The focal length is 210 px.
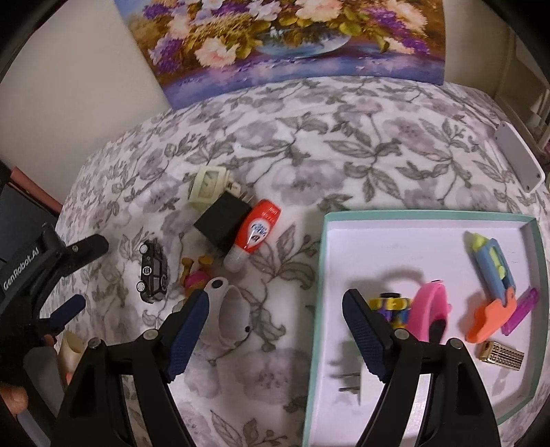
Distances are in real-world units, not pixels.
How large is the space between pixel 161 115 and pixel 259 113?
28.9 centimetres

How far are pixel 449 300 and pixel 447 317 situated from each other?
0.085ft

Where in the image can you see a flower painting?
(275, 45)

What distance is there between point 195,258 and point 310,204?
135 millimetres

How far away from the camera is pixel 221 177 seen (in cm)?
22.3

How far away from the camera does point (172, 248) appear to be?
0.232 meters

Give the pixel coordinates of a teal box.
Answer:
(430, 217)

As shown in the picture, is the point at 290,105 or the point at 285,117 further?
the point at 290,105

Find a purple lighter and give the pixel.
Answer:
(521,309)

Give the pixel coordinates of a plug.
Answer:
[378,394]

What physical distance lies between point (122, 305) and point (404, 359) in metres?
0.307

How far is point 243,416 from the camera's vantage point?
14.4cm

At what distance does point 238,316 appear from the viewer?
0.176 m

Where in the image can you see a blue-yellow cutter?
[492, 265]

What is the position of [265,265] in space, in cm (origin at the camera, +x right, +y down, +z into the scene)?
(-0.8, 2.7, 19.6)

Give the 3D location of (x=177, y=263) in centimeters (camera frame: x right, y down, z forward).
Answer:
(-11.0, 3.1, 22.2)

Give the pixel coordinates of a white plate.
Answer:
(519, 158)

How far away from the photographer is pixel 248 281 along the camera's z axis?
0.195 m

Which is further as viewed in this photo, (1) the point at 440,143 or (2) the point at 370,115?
(2) the point at 370,115

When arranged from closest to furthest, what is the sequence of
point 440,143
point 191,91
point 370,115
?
1. point 440,143
2. point 370,115
3. point 191,91

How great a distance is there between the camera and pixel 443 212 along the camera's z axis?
143mm

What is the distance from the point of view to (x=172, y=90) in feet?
1.092

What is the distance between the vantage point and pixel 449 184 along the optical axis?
6.85 inches
